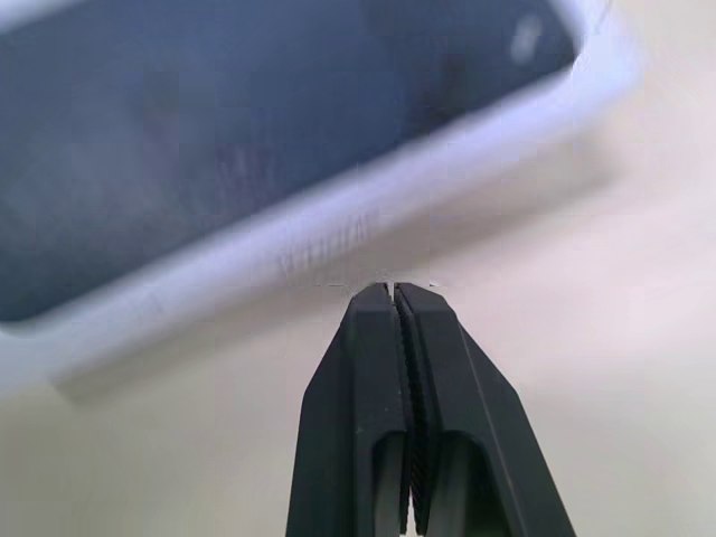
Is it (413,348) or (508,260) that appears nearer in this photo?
(413,348)

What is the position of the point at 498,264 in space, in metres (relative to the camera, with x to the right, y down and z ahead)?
(0.044, -0.001, 0.133)

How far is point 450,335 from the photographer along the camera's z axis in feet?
0.239

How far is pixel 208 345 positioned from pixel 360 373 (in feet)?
0.220

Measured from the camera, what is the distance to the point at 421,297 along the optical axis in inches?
3.34

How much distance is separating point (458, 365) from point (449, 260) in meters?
0.066

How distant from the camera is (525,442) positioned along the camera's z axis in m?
0.061

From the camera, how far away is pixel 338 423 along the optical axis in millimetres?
62

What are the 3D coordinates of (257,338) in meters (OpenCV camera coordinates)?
(-0.026, 0.019, 0.120)

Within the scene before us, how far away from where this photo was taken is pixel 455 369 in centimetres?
6.7

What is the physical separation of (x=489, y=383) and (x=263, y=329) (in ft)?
0.225

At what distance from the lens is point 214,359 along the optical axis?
0.120m

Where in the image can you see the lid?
(281, 147)

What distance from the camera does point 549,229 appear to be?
13.6cm

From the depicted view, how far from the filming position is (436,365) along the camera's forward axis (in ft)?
0.220

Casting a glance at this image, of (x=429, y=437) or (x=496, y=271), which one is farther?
(x=496, y=271)

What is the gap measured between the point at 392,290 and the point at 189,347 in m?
0.058
